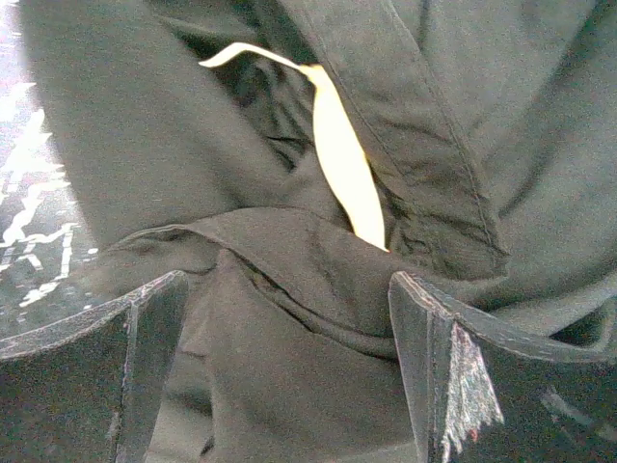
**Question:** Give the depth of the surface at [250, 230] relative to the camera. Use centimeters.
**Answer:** 18.5 centimeters

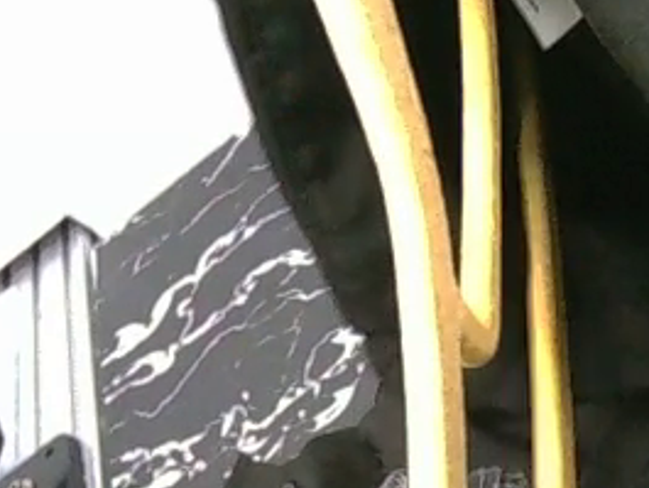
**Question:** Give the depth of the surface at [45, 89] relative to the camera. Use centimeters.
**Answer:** 68.4 centimeters

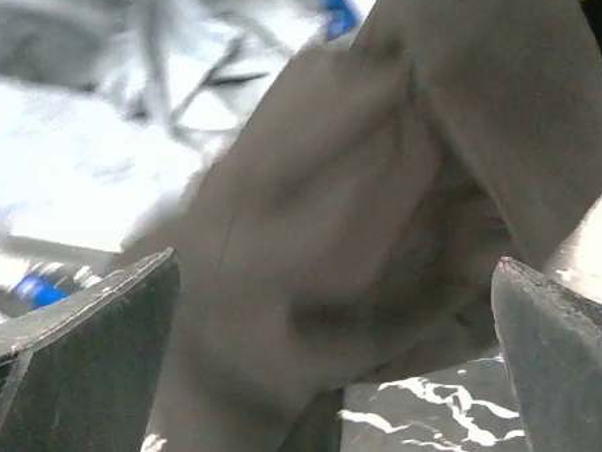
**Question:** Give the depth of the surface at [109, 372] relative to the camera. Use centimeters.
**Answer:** 11.0 centimeters

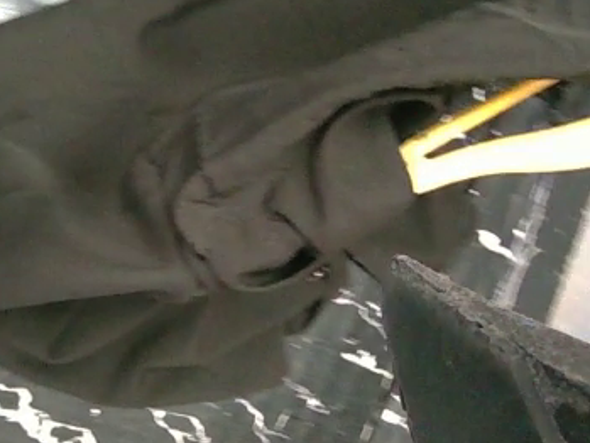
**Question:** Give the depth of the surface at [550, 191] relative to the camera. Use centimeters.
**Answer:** 60.9 centimeters

